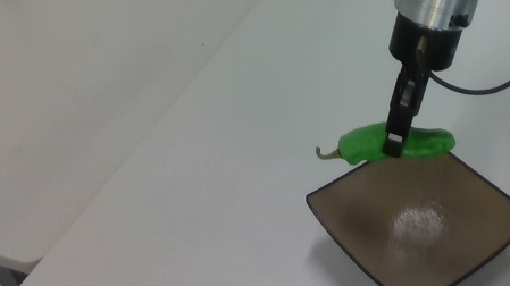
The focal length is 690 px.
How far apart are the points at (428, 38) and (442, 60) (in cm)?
3.3
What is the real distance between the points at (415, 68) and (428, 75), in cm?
5.5
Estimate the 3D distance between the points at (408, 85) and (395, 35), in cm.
5.7
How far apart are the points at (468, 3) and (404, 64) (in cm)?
9.6
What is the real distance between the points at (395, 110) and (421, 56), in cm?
6.6
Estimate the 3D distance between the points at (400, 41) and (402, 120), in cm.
8.7
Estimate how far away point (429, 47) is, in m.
0.742
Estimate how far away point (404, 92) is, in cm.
75.7
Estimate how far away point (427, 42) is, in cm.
74.0
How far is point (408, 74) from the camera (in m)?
0.760
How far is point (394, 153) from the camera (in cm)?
81.5
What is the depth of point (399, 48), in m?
0.759
